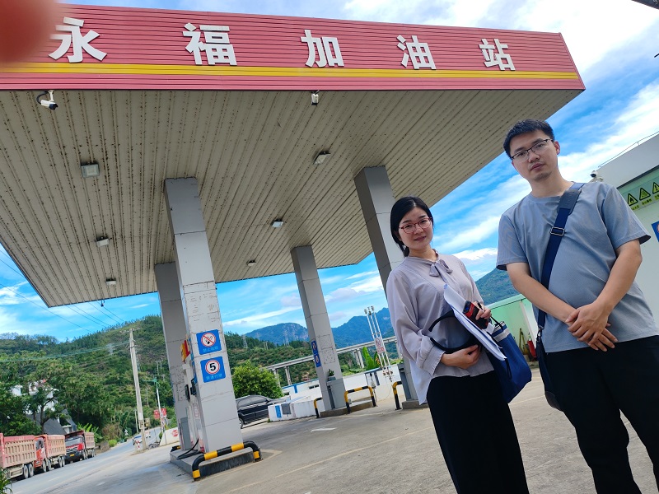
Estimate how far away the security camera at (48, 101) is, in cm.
732.8
